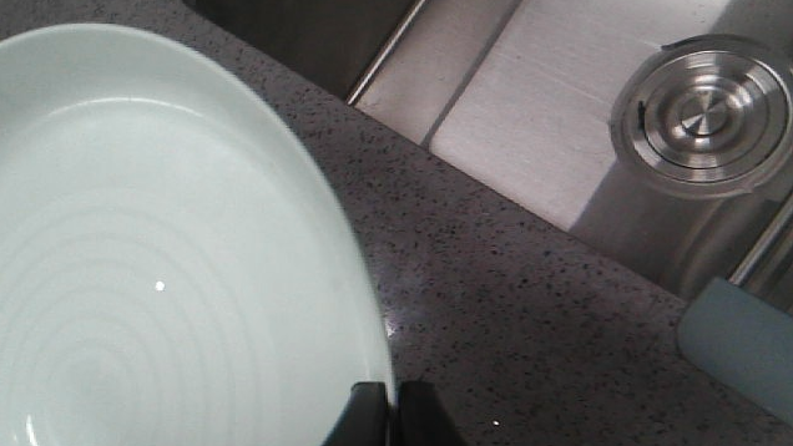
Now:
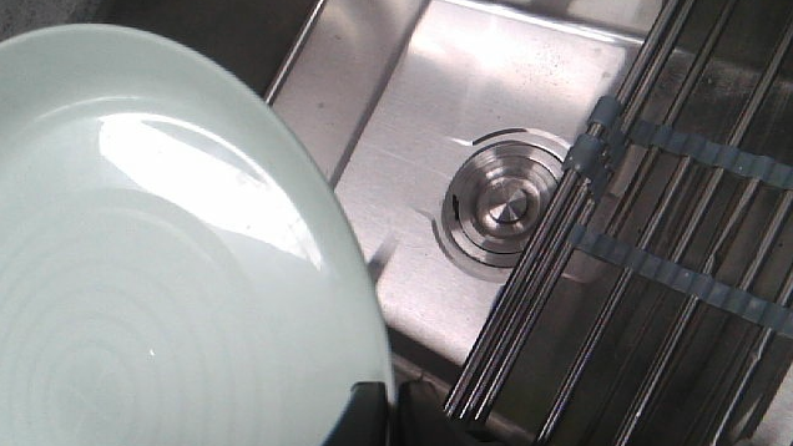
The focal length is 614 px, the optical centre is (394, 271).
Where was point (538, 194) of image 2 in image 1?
[740, 109]
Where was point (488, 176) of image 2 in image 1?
[683, 84]
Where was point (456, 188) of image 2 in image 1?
[644, 95]
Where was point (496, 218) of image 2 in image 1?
[688, 130]
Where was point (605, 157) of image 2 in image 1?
out of view
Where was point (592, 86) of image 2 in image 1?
out of view
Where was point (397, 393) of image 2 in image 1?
on the gripper
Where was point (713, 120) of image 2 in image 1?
out of view
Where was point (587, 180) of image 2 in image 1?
out of view
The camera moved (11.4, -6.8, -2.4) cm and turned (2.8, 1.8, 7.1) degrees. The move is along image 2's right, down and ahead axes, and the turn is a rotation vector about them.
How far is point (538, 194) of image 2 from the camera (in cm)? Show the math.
In image 1: (740, 109)
Lens distortion: small
Corrected for the turn = (740, 109) rotated by (-2.8, -1.8, -7.1) degrees = (691, 104)
Parallax in x = 691 - 538 = 153 px
Pixels from centre = 691 - 394 = 297 px
Depth = (focal length * move right - pixels from centre * move ahead) / parallax = (614 * 11.4 - 297 * (-2.4)) / 153 = (6999.6 - (-712.8)) / 153 = 7712.4 / 153 = 50.4 cm
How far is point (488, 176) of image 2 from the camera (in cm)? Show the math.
In image 1: (683, 84)
Lens distortion: small
Corrected for the turn = (683, 84) rotated by (-2.8, -1.8, -7.1) degrees = (633, 87)
Parallax in x = 633 - 488 = 145 px
Pixels from centre = 633 - 394 = 239 px
Depth = (focal length * move right - pixels from centre * move ahead) / parallax = (614 * 11.4 - 239 * (-2.4)) / 145 = (6999.6 - (-573.6)) / 145 = 7573.2 / 145 = 52.2 cm
